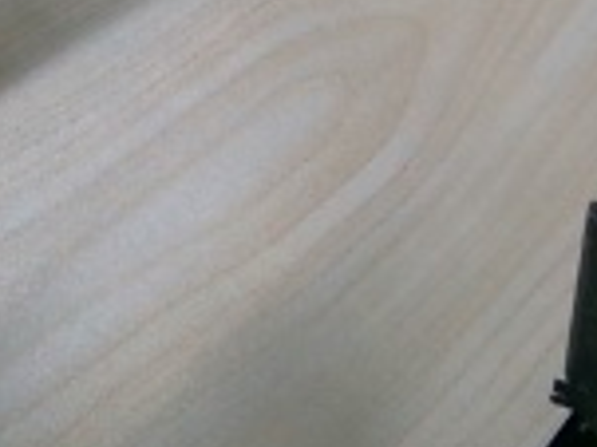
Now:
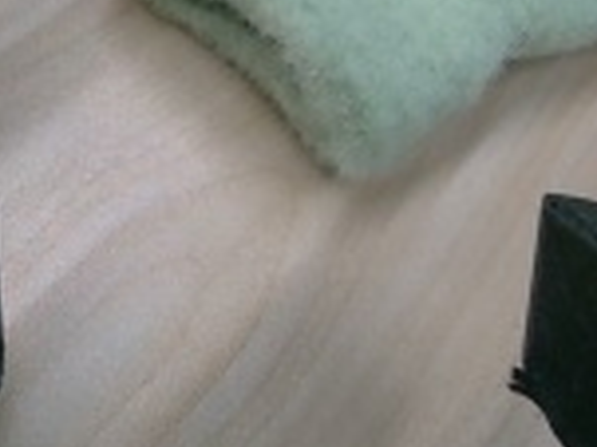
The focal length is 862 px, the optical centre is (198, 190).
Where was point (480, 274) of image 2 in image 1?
[580, 117]
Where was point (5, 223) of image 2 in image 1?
[193, 28]
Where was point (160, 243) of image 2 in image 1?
[319, 59]
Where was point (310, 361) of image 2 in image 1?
[442, 162]
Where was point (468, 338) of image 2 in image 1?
[570, 162]
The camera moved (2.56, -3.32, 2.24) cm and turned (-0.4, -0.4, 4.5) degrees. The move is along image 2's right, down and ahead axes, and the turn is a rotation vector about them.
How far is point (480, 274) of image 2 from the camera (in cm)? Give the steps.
In image 1: (580, 117)
Lens distortion: small
Without the rotation = (580, 117) rotated by (0.4, 0.4, -4.5) degrees = (580, 81)
Shift in y = 81 - 274 = -193 px
Pixels from centre = 81 - 190 = -109 px
Depth = (focal length * move down - pixels from centre * move ahead) / shift = (862 * (-3.32) - (-109) * 2.24) / (-193) = (-2861.84 - (-244.16)) / (-193) = -2617.68 / (-193) = 13.6 cm
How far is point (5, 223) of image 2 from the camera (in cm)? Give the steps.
In image 1: (193, 28)
Lens distortion: small
Without the rotation = (193, 28) rotated by (0.4, 0.4, -4.5) degrees = (186, 22)
Shift in y = 22 - 223 = -201 px
Pixels from centre = 22 - 190 = -168 px
Depth = (focal length * move down - pixels from centre * move ahead) / shift = (862 * (-3.32) - (-168) * 2.24) / (-201) = (-2861.84 - (-376.32)) / (-201) = -2485.52 / (-201) = 12.4 cm
